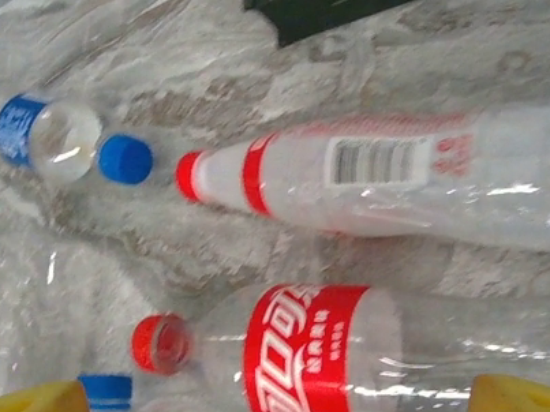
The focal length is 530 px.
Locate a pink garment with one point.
not in frame
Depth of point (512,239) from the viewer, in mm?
190
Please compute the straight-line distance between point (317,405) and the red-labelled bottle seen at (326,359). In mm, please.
18
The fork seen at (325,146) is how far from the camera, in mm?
not in the image
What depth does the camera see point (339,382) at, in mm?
191
